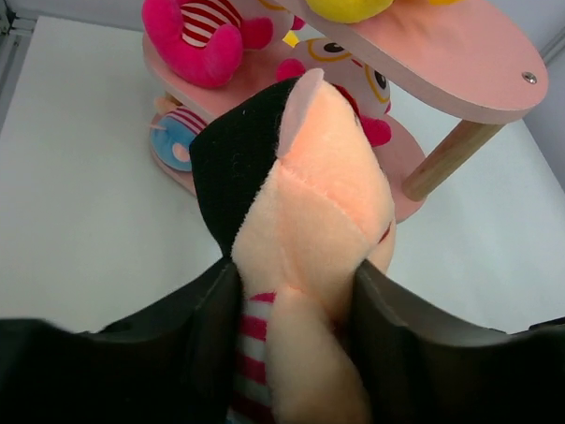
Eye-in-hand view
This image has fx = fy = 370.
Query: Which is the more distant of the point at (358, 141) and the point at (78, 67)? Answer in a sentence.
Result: The point at (78, 67) is further.
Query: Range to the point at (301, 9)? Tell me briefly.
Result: Depth: 0.25 meters.
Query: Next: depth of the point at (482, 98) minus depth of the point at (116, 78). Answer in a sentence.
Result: Depth difference is -0.39 meters.
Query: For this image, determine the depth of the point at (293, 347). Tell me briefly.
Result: Around 0.10 meters.
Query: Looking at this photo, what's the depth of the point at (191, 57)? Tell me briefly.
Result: Looks like 0.38 meters.
